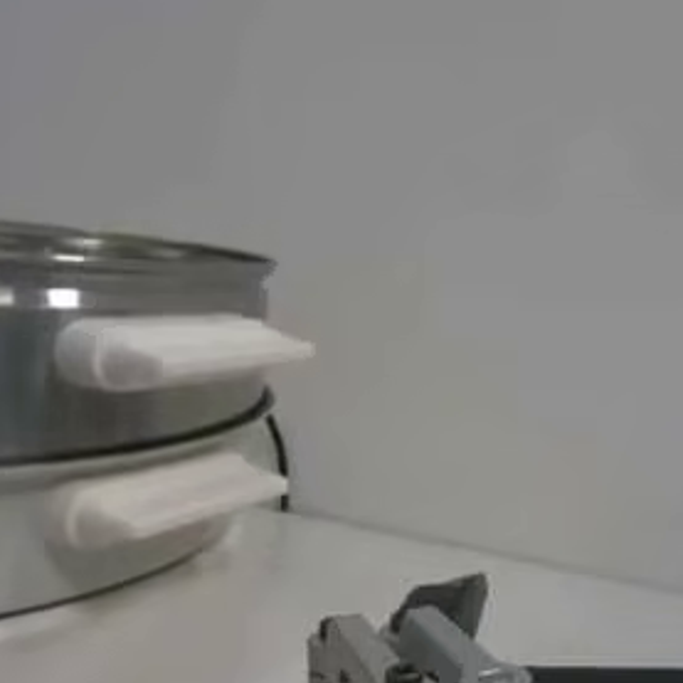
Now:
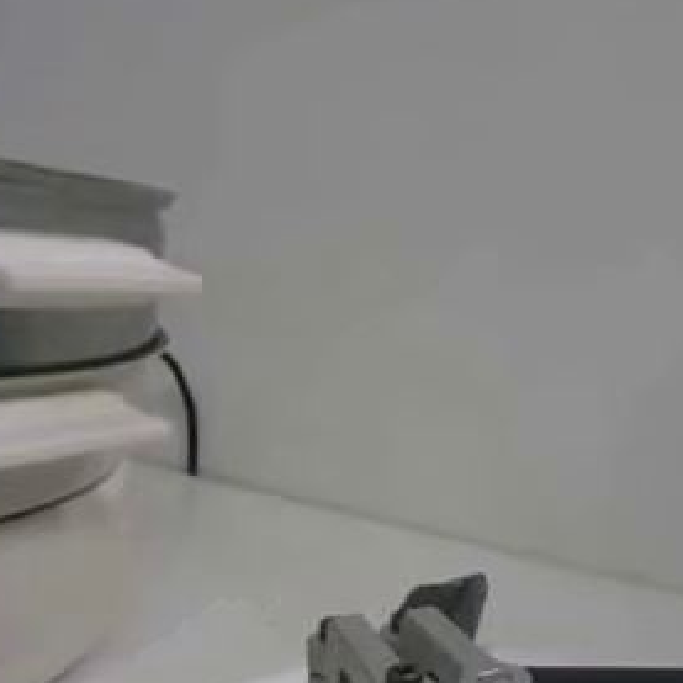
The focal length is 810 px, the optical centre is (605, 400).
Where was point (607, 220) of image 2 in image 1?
[670, 250]
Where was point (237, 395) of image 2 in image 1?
[323, 433]
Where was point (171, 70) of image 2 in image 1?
[249, 130]
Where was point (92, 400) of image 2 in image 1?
[219, 462]
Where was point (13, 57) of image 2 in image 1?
[105, 127]
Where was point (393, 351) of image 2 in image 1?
[468, 385]
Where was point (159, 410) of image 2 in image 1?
[250, 450]
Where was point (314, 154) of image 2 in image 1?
[386, 201]
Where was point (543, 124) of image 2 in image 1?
[604, 161]
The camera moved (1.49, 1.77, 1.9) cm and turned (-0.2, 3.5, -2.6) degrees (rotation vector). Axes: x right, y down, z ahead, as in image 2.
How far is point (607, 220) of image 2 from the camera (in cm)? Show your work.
Same point in image 1: (670, 250)
Lens distortion: small
Corrected for the turn = (670, 250) rotated by (0.2, -3.5, 2.6) degrees = (627, 250)
Parallax in y = 250 - 220 = 30 px
Pixels from centre = 250 - 400 = -150 px
Depth = (focal length × move down - pixels from centre × move ahead) / parallax = (810 × 1.77 - (-150) × 1.9) / 30 = (1433.7 - (-285)) / 30 = 1718.7 / 30 = 57.3 cm
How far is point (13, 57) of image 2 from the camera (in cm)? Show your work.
Same point in image 1: (105, 127)
Lens distortion: too large to triangulate
Estimated depth ≈ 63.5 cm
